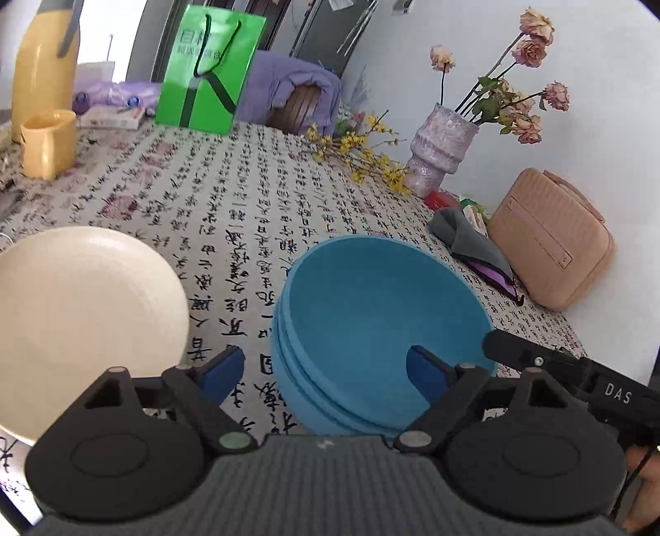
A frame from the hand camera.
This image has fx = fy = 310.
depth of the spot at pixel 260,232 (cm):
37.3
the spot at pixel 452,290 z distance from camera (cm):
22.8
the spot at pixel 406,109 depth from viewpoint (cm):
151.3
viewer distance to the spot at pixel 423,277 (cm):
24.1
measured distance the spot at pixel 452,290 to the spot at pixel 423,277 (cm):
2.6
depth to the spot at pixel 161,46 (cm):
228.0
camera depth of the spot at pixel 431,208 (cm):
70.5
